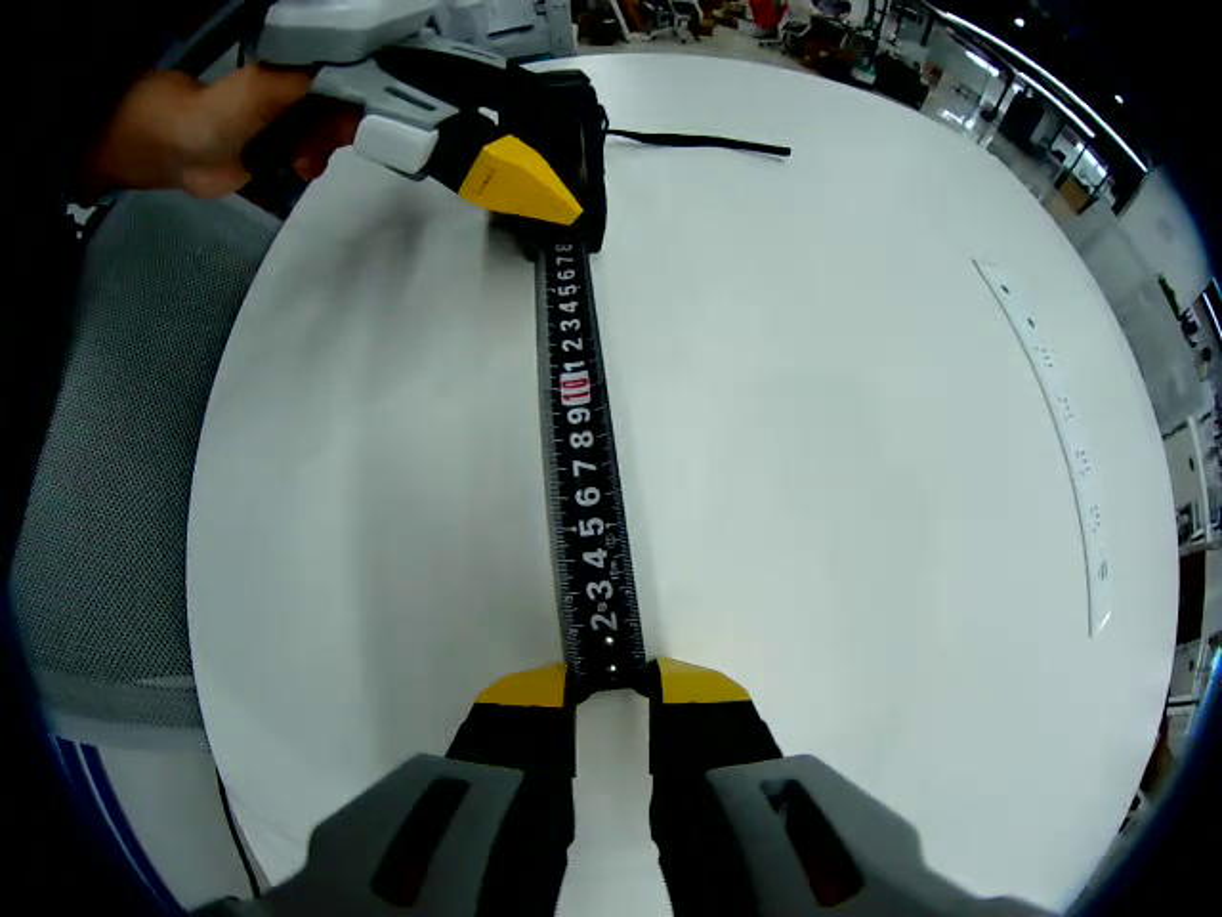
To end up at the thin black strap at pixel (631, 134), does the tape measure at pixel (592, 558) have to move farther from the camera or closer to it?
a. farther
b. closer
a. farther
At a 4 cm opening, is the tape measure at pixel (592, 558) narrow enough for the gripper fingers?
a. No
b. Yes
b. Yes
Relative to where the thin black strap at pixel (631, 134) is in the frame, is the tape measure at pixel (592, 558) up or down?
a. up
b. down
b. down
